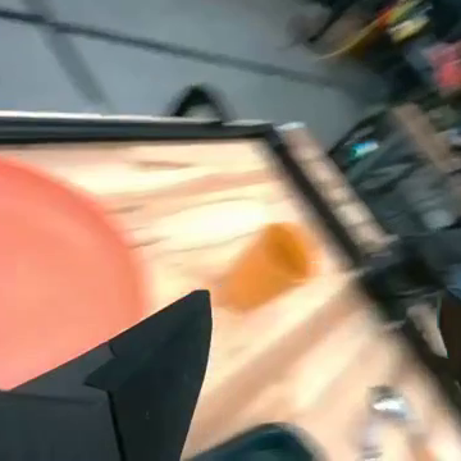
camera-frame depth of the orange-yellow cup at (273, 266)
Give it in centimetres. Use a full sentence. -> The distance from the camera to the orange-yellow cup at (273, 266) is 44.0 cm.
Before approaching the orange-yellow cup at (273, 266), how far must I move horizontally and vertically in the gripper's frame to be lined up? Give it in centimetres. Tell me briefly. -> The gripper should go 2.6 cm left and 12.6 cm down.
